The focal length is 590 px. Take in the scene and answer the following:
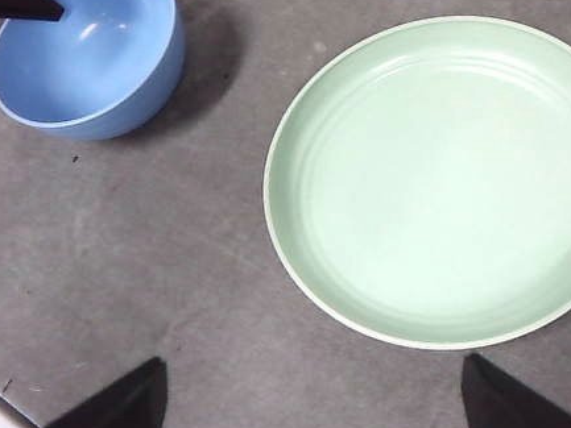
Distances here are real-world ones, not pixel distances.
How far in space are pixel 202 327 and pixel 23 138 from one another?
0.721 feet

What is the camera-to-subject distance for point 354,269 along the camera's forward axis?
13.33 inches

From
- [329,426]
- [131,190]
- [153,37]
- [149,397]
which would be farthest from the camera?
[153,37]

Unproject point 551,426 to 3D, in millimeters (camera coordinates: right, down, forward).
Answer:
(40, 32, 87)

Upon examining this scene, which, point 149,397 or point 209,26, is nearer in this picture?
point 149,397

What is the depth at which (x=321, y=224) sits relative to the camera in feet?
1.167

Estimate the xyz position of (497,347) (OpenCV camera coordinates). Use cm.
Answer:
(11.0, 6.9, 30.3)

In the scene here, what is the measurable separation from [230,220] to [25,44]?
0.668ft

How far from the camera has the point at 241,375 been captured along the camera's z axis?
0.337m

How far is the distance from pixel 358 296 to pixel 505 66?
0.544 ft

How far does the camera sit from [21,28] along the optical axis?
0.438m

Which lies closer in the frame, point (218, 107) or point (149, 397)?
point (149, 397)

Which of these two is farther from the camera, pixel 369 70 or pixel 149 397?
pixel 369 70

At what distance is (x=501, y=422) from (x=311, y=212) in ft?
0.869

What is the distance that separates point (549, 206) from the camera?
0.320 metres

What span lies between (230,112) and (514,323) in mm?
232

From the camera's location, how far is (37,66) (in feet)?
1.458

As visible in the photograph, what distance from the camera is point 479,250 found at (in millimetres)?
323

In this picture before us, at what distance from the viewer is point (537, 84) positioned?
0.346 metres

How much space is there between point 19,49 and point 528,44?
34.1cm

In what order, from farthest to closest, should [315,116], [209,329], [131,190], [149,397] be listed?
[131,190] > [315,116] > [209,329] > [149,397]

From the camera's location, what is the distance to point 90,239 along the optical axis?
40.5 cm

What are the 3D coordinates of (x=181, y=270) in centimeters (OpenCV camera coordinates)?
(-6.5, 3.6, 37.6)
